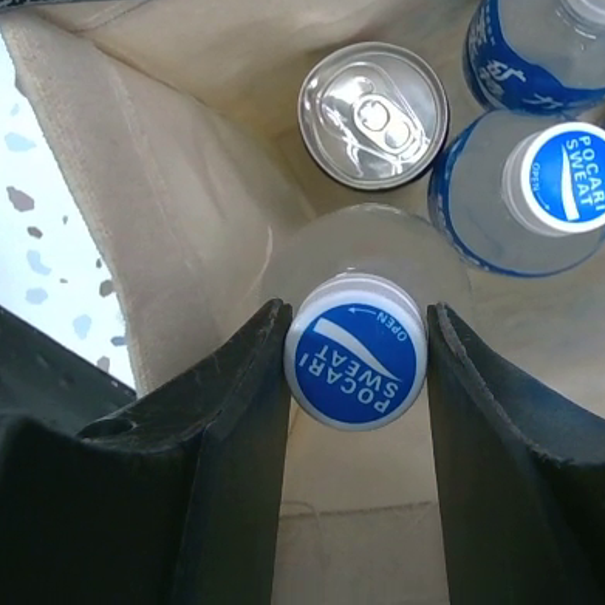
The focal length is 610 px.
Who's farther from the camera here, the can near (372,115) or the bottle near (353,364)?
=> The can
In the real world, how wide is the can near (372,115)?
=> 5.4 cm
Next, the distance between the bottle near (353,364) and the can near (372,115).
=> 12.3 cm
